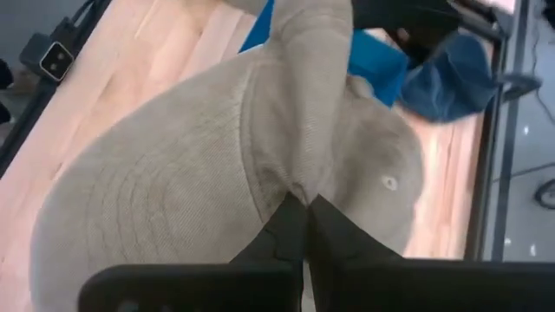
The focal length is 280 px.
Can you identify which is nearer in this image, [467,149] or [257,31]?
[257,31]

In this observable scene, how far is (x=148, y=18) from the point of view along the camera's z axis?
46.3 cm

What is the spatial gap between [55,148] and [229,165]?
1.286 feet

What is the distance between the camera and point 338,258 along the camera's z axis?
63 mm

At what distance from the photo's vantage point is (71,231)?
0.128m

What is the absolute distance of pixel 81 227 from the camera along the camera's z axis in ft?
0.421

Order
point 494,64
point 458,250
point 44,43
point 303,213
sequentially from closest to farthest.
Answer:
point 303,213 < point 44,43 < point 458,250 < point 494,64

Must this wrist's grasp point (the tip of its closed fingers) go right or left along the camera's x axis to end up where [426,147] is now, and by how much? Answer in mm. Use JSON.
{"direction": "right", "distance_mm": 278}

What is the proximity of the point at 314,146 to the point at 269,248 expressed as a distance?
5.6 centimetres

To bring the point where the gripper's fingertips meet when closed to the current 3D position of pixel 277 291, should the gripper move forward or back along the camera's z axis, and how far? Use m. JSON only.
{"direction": "back", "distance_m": 0.074}

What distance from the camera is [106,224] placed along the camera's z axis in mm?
129

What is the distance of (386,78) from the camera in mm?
505

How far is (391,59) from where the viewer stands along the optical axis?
1.602 ft

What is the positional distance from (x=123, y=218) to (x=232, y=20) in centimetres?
45.7

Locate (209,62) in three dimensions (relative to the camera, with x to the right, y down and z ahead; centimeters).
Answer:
(-11.0, -16.0, 47.1)

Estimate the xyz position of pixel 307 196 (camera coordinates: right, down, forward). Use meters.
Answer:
(0.011, 0.014, 0.100)

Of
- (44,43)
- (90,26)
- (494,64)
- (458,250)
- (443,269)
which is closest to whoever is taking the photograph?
(443,269)

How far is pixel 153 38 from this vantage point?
458 millimetres

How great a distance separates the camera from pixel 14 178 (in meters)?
0.377

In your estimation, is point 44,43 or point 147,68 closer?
point 44,43

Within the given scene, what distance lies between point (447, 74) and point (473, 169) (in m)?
0.194

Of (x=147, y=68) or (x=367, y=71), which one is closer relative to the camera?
(x=147, y=68)

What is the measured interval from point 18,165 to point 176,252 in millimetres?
398

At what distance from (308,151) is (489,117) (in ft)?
2.081

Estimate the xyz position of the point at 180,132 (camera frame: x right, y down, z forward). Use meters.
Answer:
(-0.048, -0.013, 0.142)

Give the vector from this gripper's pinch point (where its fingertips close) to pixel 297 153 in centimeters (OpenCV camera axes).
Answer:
(-0.2, -2.0, 0.2)

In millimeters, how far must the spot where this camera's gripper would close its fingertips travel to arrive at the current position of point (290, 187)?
9
